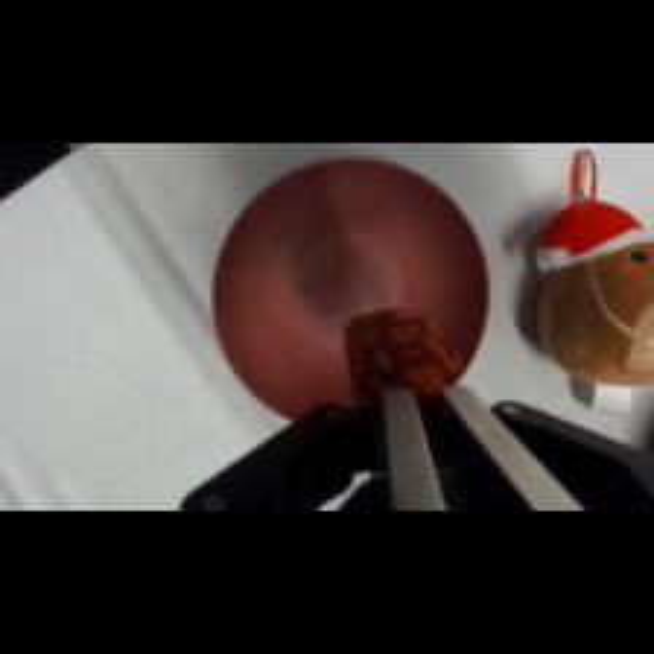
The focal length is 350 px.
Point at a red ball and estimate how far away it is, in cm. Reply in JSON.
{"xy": [398, 351], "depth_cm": 13.2}
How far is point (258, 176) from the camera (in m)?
0.258
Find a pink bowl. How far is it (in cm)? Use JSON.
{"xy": [351, 278], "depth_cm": 27.6}
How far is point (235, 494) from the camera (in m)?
0.079
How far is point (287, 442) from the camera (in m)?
0.096
